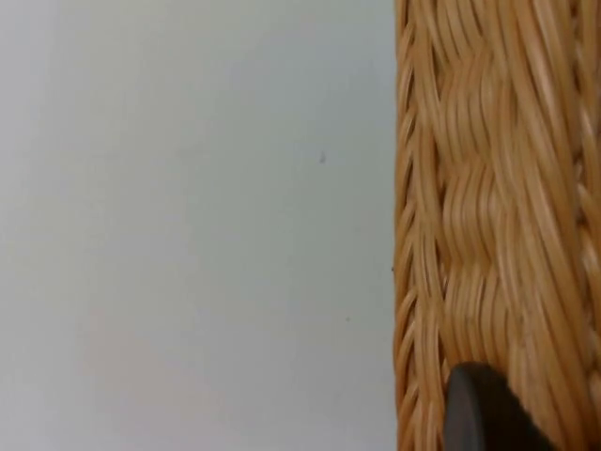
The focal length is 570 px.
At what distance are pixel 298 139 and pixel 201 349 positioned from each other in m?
0.11

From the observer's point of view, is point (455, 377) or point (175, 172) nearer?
point (455, 377)

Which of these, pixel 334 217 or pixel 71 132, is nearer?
pixel 71 132

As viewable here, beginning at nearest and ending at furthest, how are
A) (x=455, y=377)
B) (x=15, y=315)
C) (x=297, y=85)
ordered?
1. (x=455, y=377)
2. (x=15, y=315)
3. (x=297, y=85)

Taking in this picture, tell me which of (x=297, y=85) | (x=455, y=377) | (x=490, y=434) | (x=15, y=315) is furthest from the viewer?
(x=297, y=85)

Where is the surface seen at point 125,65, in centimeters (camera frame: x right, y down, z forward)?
(-7.4, -7.1, 24.1)

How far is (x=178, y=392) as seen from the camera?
238 millimetres

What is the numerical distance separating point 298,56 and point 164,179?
91 millimetres

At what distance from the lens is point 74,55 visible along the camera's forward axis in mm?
233

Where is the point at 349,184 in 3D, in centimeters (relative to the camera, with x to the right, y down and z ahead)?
(2.3, -2.6, 28.7)

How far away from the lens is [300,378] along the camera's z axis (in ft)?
0.87

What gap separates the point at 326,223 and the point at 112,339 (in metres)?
0.11

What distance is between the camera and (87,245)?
0.23 metres

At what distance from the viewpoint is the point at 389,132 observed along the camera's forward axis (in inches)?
11.81

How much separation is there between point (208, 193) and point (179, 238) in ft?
0.08

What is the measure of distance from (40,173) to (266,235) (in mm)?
96

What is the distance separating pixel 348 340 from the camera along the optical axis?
278mm

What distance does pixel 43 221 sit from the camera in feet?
0.73

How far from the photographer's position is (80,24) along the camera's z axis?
0.23 m

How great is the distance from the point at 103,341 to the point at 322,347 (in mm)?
99

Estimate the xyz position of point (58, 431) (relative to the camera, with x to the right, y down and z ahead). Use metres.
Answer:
(-0.091, 0.073, 0.216)

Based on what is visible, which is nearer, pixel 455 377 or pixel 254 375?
pixel 455 377

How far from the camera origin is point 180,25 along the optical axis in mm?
254
